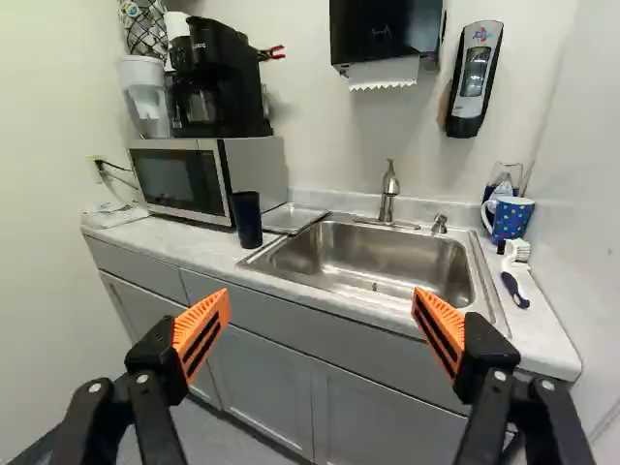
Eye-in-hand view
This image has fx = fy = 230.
Let me know the depth of the wall at (x=311, y=136).
I'd estimate 956 mm.

What's the range from the camera to the pale countertop at (x=194, y=242)?
The camera is 729 mm from the pale countertop at (x=194, y=242).

Give me the depth of the point at (x=569, y=101).
Somewhere near 488 mm.

Of the point at (x=486, y=400) and the point at (x=372, y=357), is the latter farther from the camera?
Yes

Is the point at (x=222, y=452) or the point at (x=154, y=334) the nearer one?
The nearer one is the point at (x=154, y=334).

